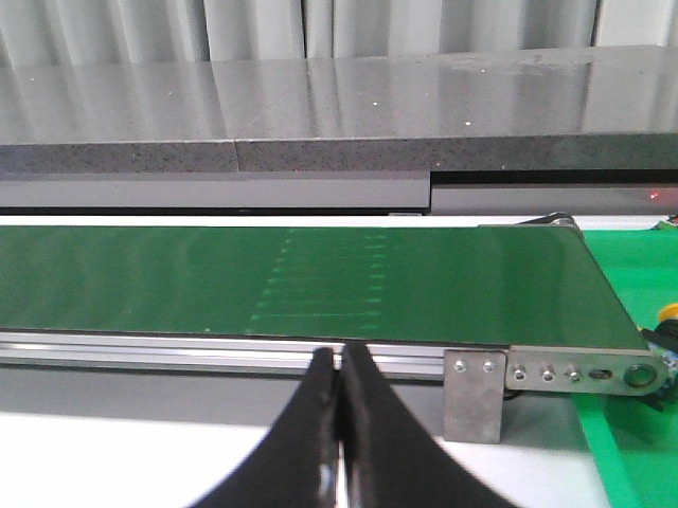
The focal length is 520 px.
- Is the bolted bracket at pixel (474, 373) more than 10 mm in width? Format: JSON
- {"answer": true}
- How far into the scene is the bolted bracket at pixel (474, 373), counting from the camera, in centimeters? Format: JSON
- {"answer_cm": 29.7}
